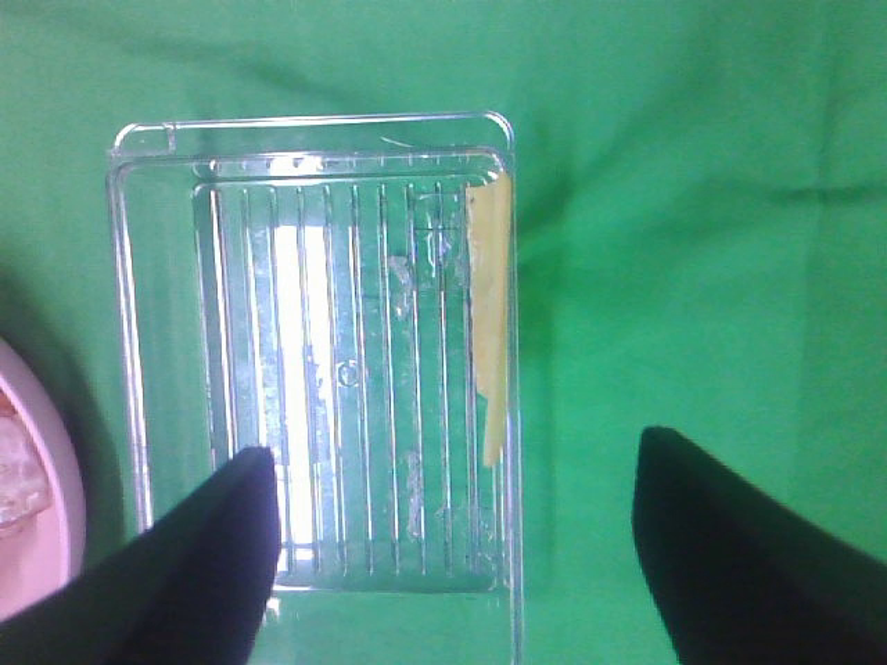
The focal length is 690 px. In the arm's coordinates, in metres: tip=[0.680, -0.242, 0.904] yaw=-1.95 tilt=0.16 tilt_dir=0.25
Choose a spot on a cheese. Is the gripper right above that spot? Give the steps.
Cheese: at (488, 319)
Going straight down, the gripper lands at: (470, 292)
Gap right in the picture ~ 0.008 m
Gap up in the picture ~ -0.009 m
Picture right, in the arm's axes = (cos(yaw), sin(yaw)) = (cos(-1.95), sin(-1.95)) = (-0.370, -0.929)
Picture up, in the arm's axes = (-sin(yaw), cos(yaw)) = (0.929, -0.370)
Move = gap right * picture right + gap up * picture up = 0.008 * (-0.370, -0.929) + (-0.009) * (0.929, -0.370) = (-0.011, -0.004) m
Target = tip + move = (0.680, -0.242) + (-0.011, -0.004) = (0.669, -0.246) m
Distance to move = sqrt((-0.011)**2 + (-0.004)**2) = 0.012 m
Lined up (within 0.02 m)? 0.012 < 0.02, so yes
